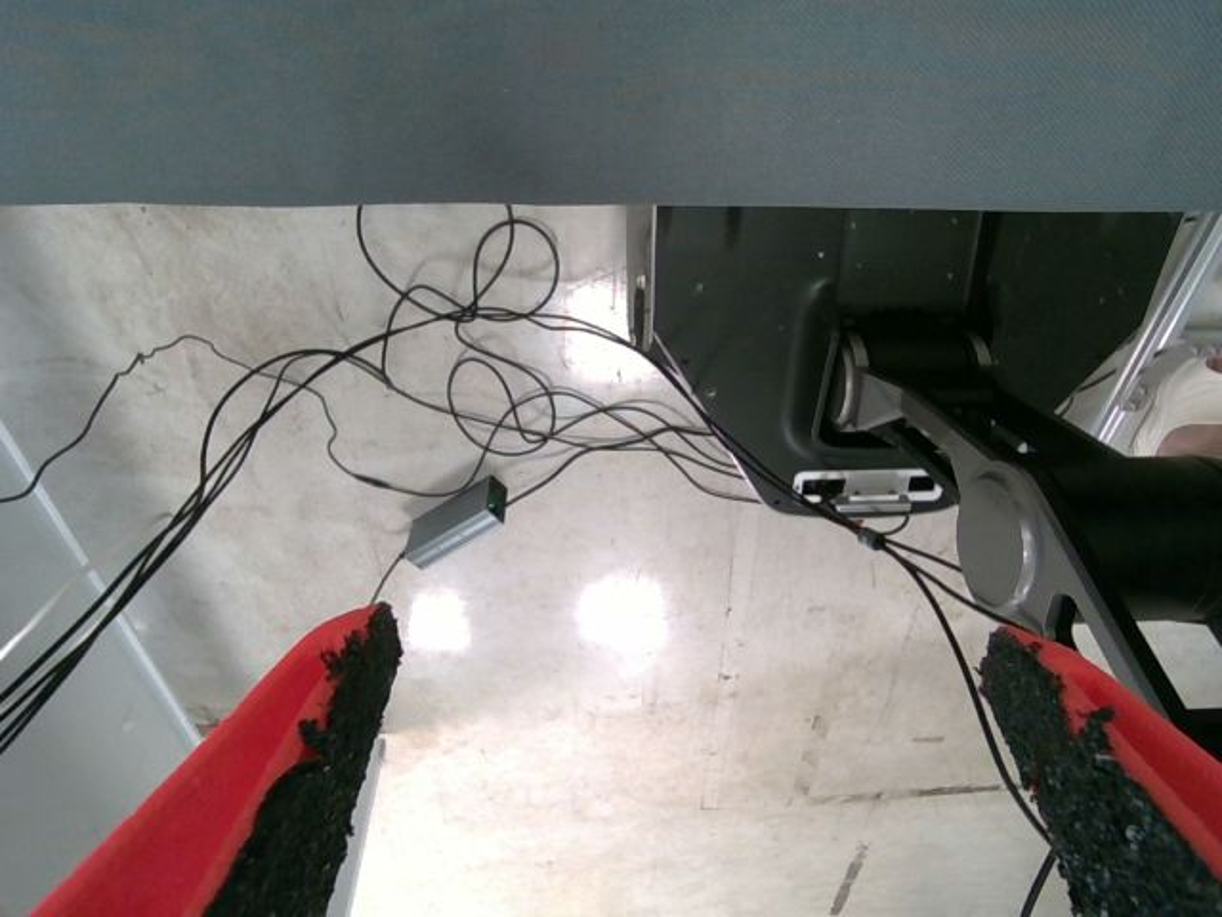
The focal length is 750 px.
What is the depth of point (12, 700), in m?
0.722
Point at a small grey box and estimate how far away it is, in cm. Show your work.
Pixel: (472, 511)
Edge pixels: (405, 550), (506, 492)
Apparent span = sqrt((506 - 405)**2 + (550 - 492)**2) = 116 px
Real span ~ 22.2 cm
Depth = focal length * real span / apparent span = 750 * 22.2 / 116 = 143.5 cm
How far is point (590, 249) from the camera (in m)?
1.151
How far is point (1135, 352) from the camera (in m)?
1.190
